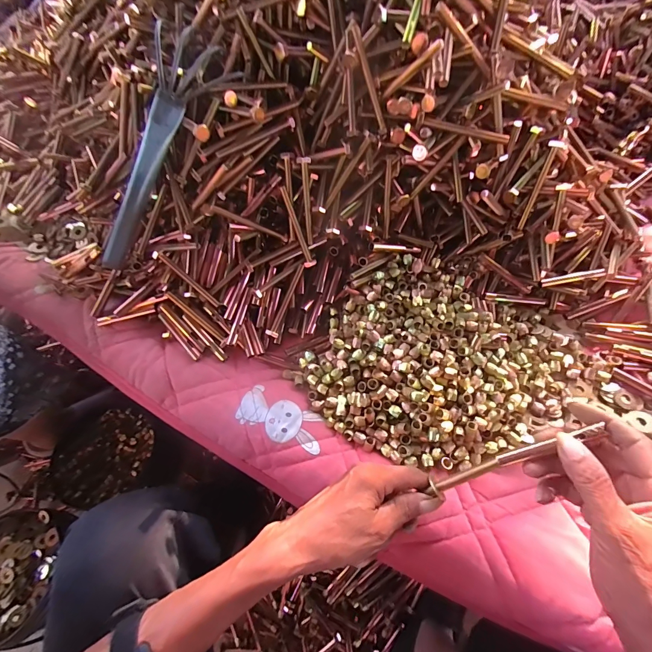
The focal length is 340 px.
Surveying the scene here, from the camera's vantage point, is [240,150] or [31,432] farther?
[31,432]

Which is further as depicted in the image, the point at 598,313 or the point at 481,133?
the point at 598,313

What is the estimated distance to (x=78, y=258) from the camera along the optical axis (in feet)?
1.664

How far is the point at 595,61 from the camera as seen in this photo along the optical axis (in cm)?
60.4

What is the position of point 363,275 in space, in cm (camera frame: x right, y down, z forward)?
(5.0, -6.8, 46.0)

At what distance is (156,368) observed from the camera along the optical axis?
45.0 centimetres

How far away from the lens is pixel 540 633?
312mm

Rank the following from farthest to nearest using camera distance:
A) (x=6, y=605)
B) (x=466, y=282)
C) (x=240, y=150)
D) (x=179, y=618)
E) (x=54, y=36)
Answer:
(x=54, y=36), (x=6, y=605), (x=466, y=282), (x=240, y=150), (x=179, y=618)

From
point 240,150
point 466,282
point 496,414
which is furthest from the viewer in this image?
point 466,282

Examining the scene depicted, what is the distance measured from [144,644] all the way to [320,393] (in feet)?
0.840

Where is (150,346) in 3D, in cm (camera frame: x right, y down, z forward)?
(-23.6, 2.7, 45.9)

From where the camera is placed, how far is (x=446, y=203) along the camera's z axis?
480mm

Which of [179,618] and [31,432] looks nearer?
[179,618]

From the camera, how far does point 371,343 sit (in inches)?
16.48

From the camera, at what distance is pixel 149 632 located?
25.3cm

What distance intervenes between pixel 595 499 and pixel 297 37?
22.09 inches

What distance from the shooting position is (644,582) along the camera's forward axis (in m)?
0.207

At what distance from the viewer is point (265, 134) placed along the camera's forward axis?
42.6 centimetres

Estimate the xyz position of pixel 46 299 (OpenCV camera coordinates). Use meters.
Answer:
(-0.422, -0.041, 0.515)

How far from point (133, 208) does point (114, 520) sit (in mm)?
345

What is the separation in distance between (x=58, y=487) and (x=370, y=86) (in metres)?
0.830

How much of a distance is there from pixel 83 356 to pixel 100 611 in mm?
321

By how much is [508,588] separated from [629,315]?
0.369 meters
